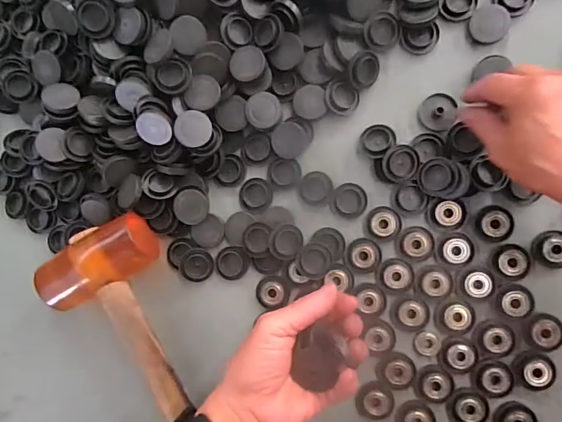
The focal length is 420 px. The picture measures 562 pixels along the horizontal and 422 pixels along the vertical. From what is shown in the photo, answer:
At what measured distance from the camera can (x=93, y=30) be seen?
374 mm

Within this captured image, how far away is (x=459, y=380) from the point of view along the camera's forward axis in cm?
37.8

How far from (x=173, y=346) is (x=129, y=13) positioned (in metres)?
0.318

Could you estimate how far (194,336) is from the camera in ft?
1.387

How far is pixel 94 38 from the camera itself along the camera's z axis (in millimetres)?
385

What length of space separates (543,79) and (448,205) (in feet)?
0.433

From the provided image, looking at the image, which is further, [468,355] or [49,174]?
[49,174]

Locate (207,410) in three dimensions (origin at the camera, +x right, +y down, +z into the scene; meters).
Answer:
(-0.049, 0.131, 0.279)

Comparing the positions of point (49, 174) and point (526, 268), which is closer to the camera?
point (526, 268)

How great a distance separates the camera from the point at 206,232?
0.410 meters

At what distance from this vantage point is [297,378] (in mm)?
300

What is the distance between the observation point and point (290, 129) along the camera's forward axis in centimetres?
39.1

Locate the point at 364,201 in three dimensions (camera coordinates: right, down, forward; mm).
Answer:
(78, -9, 391)

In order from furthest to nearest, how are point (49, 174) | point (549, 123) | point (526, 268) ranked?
point (49, 174), point (526, 268), point (549, 123)

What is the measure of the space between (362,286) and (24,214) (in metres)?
0.353

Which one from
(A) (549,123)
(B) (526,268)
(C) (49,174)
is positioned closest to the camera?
(A) (549,123)

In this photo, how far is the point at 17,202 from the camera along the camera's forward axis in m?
0.442

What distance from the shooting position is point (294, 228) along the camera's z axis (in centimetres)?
39.0

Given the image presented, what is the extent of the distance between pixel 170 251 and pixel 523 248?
32.5 cm

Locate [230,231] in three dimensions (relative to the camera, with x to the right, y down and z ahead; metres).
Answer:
(-0.049, 0.020, 0.411)

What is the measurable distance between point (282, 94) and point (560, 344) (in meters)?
0.327

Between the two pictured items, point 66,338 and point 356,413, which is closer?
point 356,413

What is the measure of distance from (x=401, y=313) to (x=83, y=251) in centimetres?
29.4
